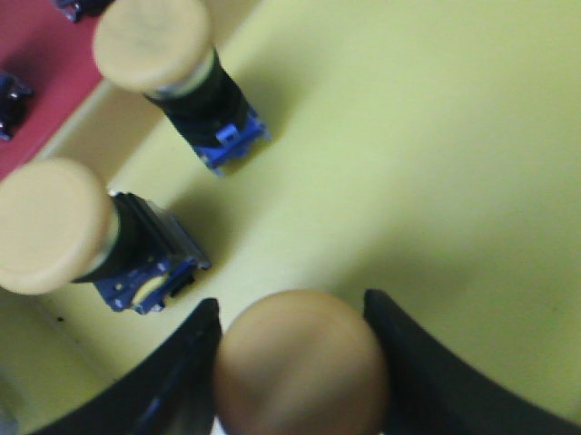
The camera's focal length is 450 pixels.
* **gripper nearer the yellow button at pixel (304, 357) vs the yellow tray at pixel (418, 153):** The yellow button
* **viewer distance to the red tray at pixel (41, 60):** 236 millimeters
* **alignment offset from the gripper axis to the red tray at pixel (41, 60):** 133 millimeters left, 60 millimeters up
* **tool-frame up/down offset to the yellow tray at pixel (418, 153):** 27 millimeters up
